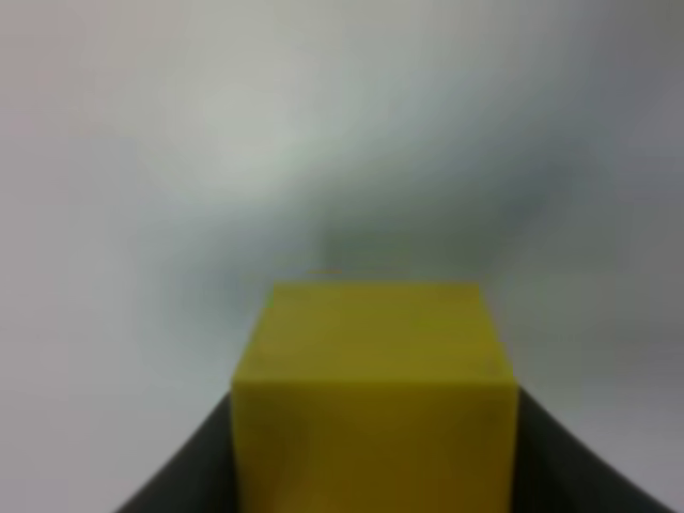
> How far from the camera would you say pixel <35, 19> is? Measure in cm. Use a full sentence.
The depth of pixel <35, 19> is 13.2 centimetres.
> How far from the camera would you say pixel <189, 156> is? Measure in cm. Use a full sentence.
The picture puts pixel <189, 156> at a depth of 13.8 centimetres.
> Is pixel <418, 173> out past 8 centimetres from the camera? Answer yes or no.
Yes
